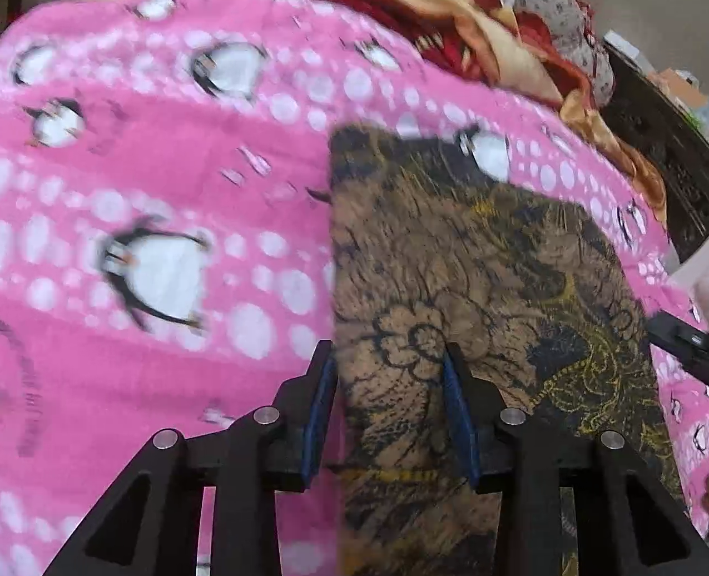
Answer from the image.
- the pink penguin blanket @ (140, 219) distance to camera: 13.0 centimeters.
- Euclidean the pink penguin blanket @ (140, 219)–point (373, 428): 12.9 centimeters.
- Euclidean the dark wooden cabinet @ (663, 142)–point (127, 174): 140.4 centimeters.
